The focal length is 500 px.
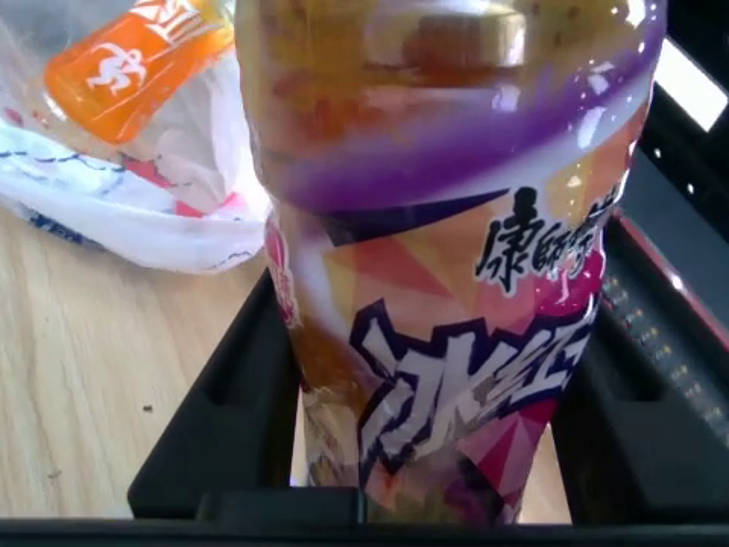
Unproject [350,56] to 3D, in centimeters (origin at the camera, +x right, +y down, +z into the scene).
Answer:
(-0.2, -2.5, 5.9)

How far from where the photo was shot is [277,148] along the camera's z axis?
6.9 centimetres

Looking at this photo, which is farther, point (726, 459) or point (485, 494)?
point (485, 494)

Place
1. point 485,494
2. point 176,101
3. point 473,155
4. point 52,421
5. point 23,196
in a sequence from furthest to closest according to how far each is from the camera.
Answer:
point 176,101, point 23,196, point 52,421, point 485,494, point 473,155

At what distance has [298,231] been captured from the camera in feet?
0.241

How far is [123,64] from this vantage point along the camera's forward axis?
0.341 meters

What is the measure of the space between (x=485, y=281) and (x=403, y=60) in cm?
3.1

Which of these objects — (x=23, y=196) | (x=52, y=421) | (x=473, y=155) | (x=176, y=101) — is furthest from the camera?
(x=176, y=101)

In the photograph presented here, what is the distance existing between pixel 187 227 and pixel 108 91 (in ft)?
0.402

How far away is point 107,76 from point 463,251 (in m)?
0.357

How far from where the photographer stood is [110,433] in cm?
23.8

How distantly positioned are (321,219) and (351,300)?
0.042ft

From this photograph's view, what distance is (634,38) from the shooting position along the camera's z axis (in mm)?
59

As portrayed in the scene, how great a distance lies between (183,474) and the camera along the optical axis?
0.226 feet

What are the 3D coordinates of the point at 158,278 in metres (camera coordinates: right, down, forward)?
(-0.143, 0.004, 0.353)

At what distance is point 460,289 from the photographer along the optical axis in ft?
0.231

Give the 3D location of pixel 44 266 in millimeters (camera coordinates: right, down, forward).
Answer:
(-168, -3, 269)

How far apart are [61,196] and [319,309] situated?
0.788ft

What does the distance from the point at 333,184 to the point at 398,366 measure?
30mm

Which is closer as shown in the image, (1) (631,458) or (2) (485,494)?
(1) (631,458)

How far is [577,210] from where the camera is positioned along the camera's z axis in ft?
0.225

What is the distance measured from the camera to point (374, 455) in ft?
0.288

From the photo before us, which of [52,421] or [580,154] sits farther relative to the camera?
[52,421]
